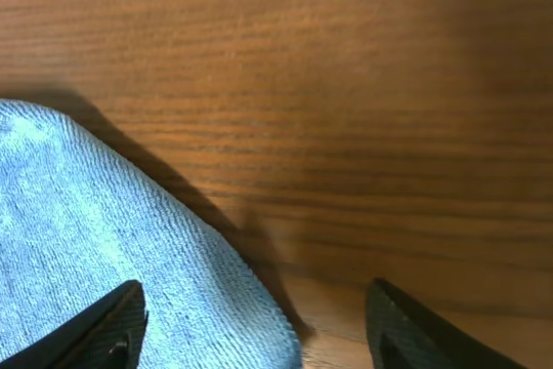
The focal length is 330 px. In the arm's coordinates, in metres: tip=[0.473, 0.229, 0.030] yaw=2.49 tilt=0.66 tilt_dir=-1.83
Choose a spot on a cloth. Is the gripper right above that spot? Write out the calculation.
Cloth: at (54, 224)
Where the gripper would land: (277, 288)
Error right in the image ≈ -0.110 m
Error up in the image ≈ 0.026 m
Image right, in the arm's axes = (cos(yaw), sin(yaw)) = (cos(2.49), sin(2.49)) = (-0.795, 0.606)
Image up, in the arm's axes = (-sin(yaw), cos(yaw)) = (-0.606, -0.795)
Move = error right × image right + error up × image up = -0.110 × (-0.795, 0.606) + 0.026 × (-0.606, -0.795) = (0.072, -0.087) m
Goal = tip + move = (0.473, 0.229) + (0.072, -0.087) = (0.545, 0.142) m
Length of the move = √(0.072² + (-0.087)²) = 0.113 m
Lined up (within 0.02 m)? 0.113 ≥ 0.02, so no
